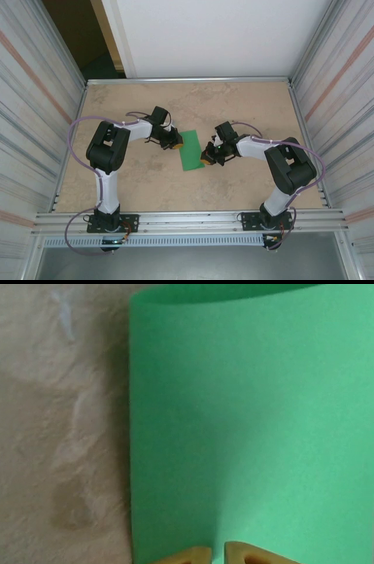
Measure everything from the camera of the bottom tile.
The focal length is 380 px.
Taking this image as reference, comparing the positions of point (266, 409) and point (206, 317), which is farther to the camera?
point (266, 409)

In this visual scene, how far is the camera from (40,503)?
0.192 ft

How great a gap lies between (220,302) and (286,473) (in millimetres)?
55

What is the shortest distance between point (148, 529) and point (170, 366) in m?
0.033

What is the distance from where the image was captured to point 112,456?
0.208 ft

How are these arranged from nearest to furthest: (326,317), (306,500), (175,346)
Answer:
1. (175,346)
2. (326,317)
3. (306,500)

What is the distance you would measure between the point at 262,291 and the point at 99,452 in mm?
41

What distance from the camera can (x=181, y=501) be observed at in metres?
0.078

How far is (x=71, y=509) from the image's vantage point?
0.062 m

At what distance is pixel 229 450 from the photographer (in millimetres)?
81

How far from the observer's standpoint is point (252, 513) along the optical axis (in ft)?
0.322

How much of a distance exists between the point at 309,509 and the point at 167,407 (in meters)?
0.075

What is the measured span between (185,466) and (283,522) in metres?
0.051

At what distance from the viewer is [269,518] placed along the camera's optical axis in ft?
0.344

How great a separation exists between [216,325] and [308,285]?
0.026 m

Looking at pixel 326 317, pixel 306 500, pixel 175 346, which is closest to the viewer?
pixel 175 346

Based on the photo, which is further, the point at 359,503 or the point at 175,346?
the point at 359,503

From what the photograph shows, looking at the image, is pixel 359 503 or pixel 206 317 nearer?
pixel 206 317

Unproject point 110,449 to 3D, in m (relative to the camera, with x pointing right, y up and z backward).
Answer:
(-0.012, -0.004, -0.062)

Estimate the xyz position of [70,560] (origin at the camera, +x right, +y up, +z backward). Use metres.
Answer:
(-0.020, -0.024, -0.067)

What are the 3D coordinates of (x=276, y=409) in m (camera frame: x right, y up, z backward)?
(0.020, 0.003, -0.085)

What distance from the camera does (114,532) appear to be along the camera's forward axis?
71 millimetres

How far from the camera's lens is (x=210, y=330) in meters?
0.064
